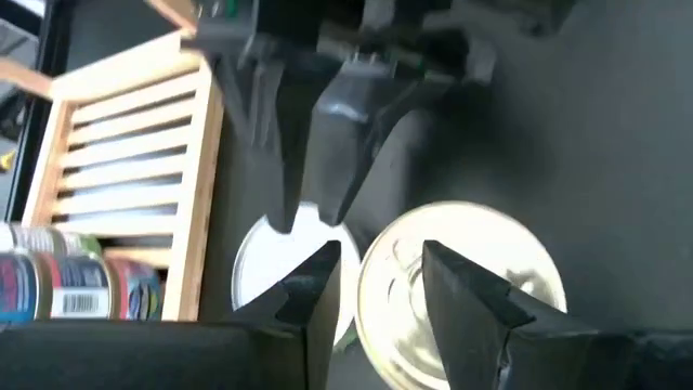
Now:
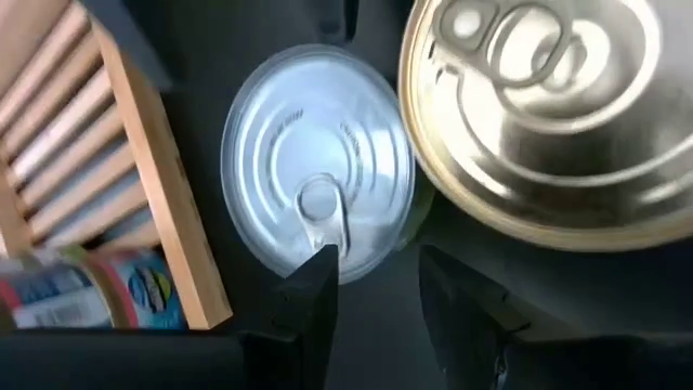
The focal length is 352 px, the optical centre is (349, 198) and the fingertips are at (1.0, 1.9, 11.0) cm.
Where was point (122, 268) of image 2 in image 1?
[131, 280]
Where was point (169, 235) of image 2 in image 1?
[178, 261]
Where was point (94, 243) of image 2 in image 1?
[108, 241]
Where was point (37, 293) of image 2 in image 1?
[72, 280]
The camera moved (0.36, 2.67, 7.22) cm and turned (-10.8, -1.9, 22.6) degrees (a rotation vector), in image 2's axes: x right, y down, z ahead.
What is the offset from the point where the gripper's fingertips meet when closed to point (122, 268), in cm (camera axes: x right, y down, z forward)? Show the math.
Match in image 1: (131, 280)
Lens distortion: small
Corrected for the turn = (131, 280) rotated by (10.8, 1.9, -22.6) degrees = (188, 283)
Parallax in x = 188 − 122 = 66 px
Pixels from centre = 188 − 349 = -161 px
Depth = (focal length × move right − pixels from centre × move ahead) ÷ parallax = (352 × 0.36 − (-161) × 7.22) ÷ 66 = (126.72 − (-1162.42)) ÷ 66 = 1289.14 ÷ 66 = 19.5 cm
Right of the camera = (x − centre x) × depth ÷ focal length = (122 − 349) × 19.5 ÷ 352 = -12.6 cm
Down from the camera = (y − centre y) × depth ÷ focal length = (268 − 198) × 19.5 ÷ 352 = 3.9 cm
Offset = (right, down, depth) − fingertips = (-12.6, 3.9, 19.5) − (1.0, 1.9, 11.0) = (-13.6, 2.0, 8.5) cm
Would closing now pinch that exact spot? no
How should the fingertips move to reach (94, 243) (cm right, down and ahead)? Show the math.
Match in image 1: (108, 241)
Lens distortion: small
Corrected for the turn = (108, 241) rotated by (10.8, 1.9, -22.6) degrees = (152, 259)
Parallax in x = 152 − 94 = 58 px
Pixels from centre = 152 − 349 = -197 px
Depth = (focal length × move right − pixels from centre × move ahead) ÷ parallax = (352 × 0.36 − (-197) × 7.22) ÷ 58 = (126.72 − (-1422.34)) ÷ 58 = 1549.06 ÷ 58 = 26.7 cm
Right of the camera ≈ -19.6 cm
Down from the camera ≈ 3.4 cm
Offset = (right, down, depth) − fingertips = (-19.6, 3.4, 26.7) − (1.0, 1.9, 11.0) = (-20.6, 1.5, 15.7) cm
Would closing now pinch that exact spot? no
